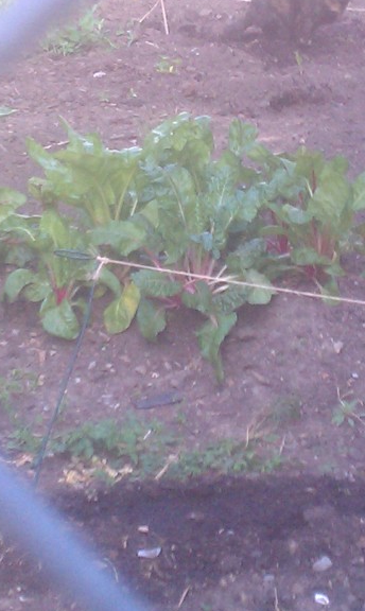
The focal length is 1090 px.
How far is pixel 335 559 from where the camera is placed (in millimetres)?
2123

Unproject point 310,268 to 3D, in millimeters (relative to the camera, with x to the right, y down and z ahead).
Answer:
(321, -92, 2736)

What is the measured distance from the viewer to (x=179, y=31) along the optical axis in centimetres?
455

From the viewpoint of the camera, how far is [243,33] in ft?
14.7

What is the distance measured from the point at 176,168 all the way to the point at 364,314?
0.59 m

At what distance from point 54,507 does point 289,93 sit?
2189mm

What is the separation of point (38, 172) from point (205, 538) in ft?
5.11

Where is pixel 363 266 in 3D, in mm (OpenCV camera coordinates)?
(477, -101, 2862)

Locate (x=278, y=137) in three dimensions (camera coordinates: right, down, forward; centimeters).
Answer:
(32, -56, 360)

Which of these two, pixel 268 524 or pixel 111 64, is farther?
pixel 111 64

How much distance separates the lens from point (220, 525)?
2207 mm

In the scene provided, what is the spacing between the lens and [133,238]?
2574 mm

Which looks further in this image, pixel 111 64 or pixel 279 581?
pixel 111 64

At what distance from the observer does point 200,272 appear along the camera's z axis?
8.74 feet

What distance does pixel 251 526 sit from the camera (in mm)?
2200

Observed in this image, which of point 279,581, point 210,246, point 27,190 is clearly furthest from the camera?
point 27,190

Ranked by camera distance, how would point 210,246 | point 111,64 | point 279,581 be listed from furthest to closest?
point 111,64 → point 210,246 → point 279,581

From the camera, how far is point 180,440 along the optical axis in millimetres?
2363

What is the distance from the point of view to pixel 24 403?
2481 mm

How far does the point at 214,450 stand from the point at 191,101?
6.44 feet

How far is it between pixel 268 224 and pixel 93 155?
0.51 metres

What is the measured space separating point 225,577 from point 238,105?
2.20 metres

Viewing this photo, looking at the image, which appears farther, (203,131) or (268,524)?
(203,131)
